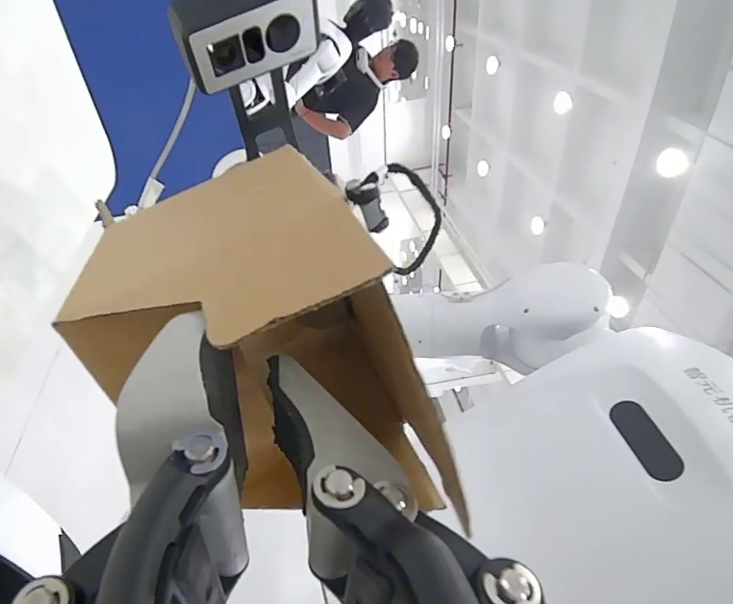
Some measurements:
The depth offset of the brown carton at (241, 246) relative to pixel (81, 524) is -121.3 centimetres.
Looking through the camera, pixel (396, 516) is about 7.7 centimetres away.
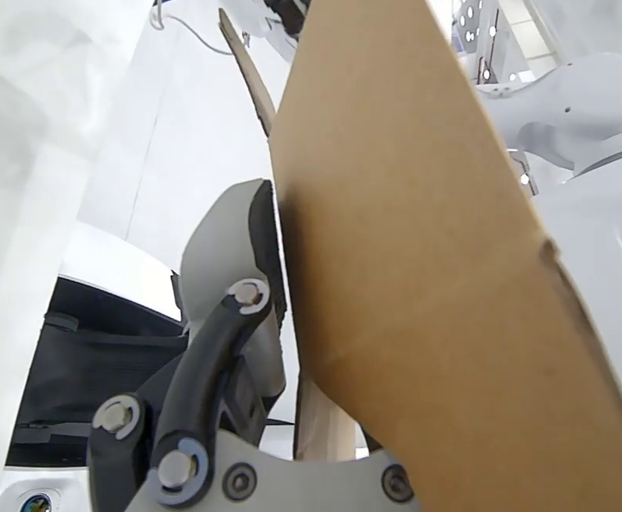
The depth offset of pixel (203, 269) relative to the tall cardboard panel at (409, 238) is 3.9 centimetres.
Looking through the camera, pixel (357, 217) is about 7.7 centimetres away.
